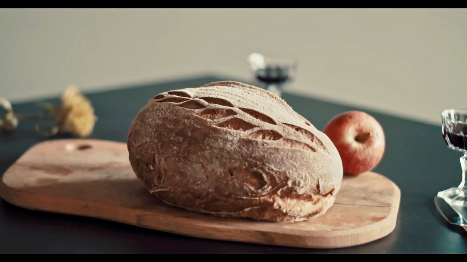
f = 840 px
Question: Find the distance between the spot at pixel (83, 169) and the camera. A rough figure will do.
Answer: Roughly 107 cm.

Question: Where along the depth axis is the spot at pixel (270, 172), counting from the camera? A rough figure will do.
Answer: Around 91 cm.

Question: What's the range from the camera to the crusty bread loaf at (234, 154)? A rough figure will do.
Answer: Somewhere near 91 cm.

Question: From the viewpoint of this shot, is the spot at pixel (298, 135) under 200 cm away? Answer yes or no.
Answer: yes

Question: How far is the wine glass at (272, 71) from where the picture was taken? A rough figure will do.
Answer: 134 cm from the camera.

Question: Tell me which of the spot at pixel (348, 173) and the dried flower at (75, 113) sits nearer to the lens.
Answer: It's the spot at pixel (348, 173).

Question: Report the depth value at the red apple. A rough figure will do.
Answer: It's 108 cm away.

